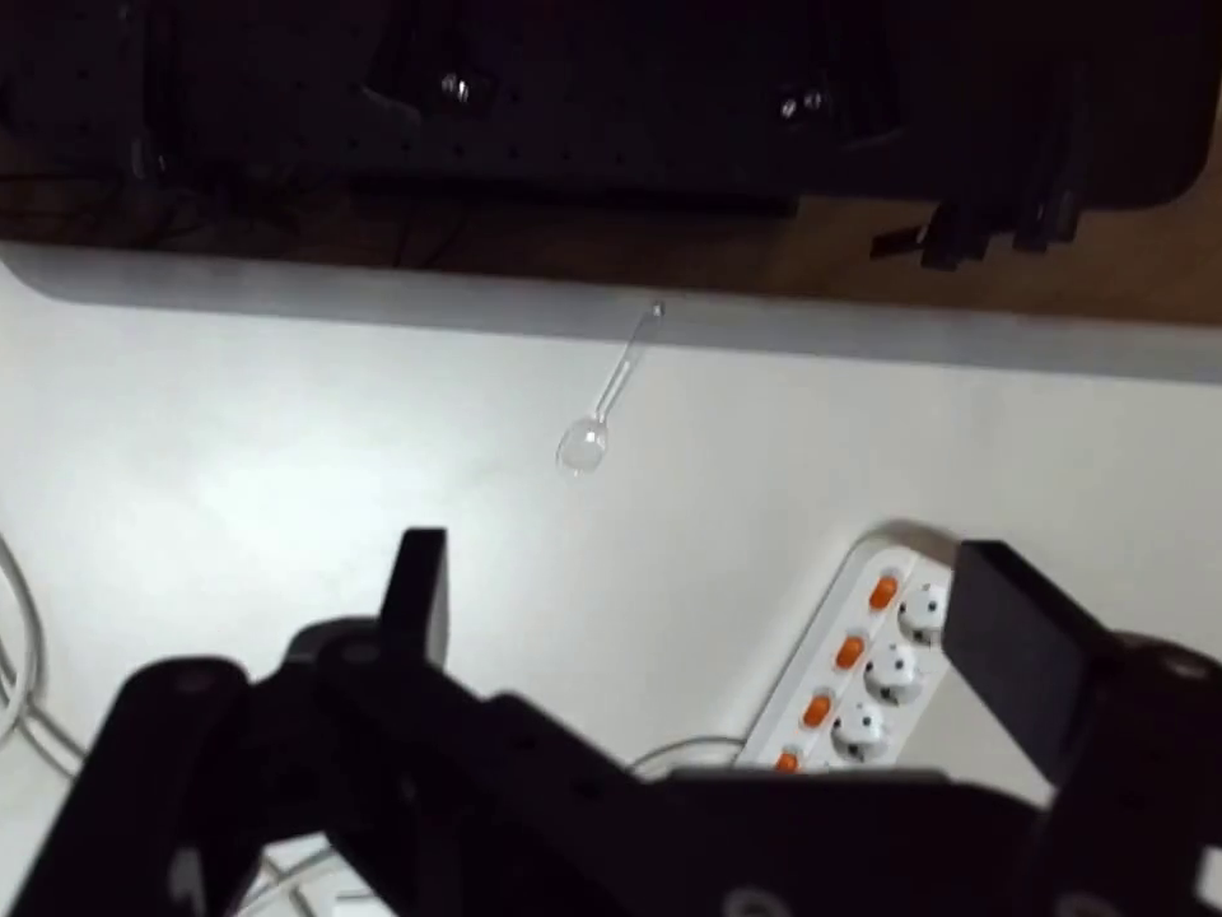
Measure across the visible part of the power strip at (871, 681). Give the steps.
Real span ≈ 8.4 cm
Endpoints: (799, 642), (923, 710)
Span in pixels = √((923 − 799)² + (710 − 642)²) = 141 px
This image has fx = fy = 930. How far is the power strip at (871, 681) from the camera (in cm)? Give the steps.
Depth = focal length × real span / span in pixels = 930 × 8.4 / 141 = 55.4 cm
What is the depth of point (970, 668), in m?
0.153
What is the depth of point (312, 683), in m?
0.112
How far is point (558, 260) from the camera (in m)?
1.255
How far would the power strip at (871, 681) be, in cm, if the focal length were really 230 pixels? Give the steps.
Depth = focal length × real span / span in pixels = 230 × 8.4 / 141 = 13.7 cm
